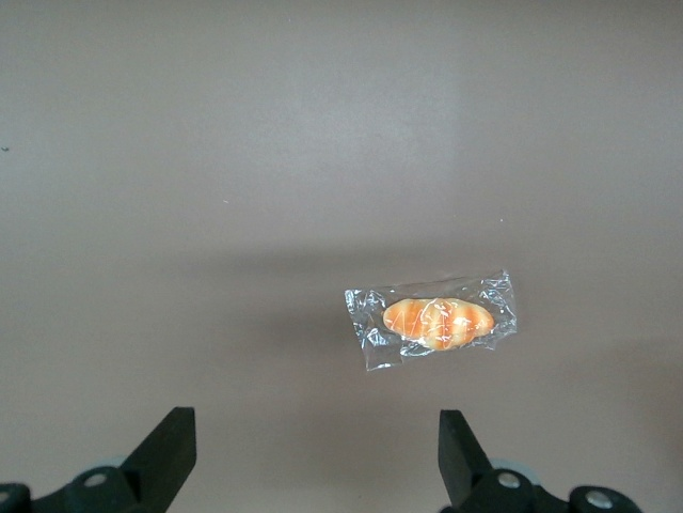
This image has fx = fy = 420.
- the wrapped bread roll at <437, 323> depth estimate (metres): 0.482
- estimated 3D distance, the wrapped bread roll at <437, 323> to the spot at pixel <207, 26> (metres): 0.421
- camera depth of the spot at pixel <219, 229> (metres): 0.496
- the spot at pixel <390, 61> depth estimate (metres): 0.462
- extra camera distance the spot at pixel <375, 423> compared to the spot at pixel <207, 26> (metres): 0.090
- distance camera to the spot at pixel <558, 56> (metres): 0.462
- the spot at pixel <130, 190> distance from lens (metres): 0.486
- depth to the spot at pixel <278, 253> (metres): 0.502
